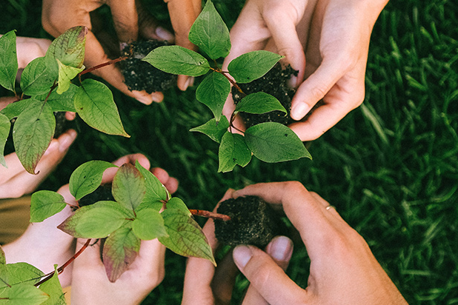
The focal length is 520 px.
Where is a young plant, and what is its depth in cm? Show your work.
Position in the image: (124, 215)
Edges: (32, 194), (206, 238)
Apparent span = sqrt((206 - 32)**2 + (238 - 194)**2) = 179 px
Actual span ~ 14.6 cm
Distance = focal length * actual span / apparent span = 520 * 14.6 / 179 = 42.4 cm
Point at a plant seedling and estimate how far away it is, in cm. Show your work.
Position in the image: (219, 89)
Edges: (190, 31), (276, 161)
Apparent span = sqrt((276 - 190)**2 + (161 - 31)**2) = 156 px
Actual span ~ 13.5 cm
Distance = focal length * actual span / apparent span = 520 * 13.5 / 156 = 45.0 cm
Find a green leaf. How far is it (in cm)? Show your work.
Position in the image: (97, 220)
Edges: (58, 227), (132, 212)
Apparent span = sqrt((132 - 58)**2 + (227 - 212)**2) = 76 px
Actual span ~ 5.9 cm
Distance = focal length * actual span / apparent span = 520 * 5.9 / 76 = 40.4 cm
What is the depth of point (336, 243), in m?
0.617
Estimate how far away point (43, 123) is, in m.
0.424
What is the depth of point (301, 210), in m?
0.640
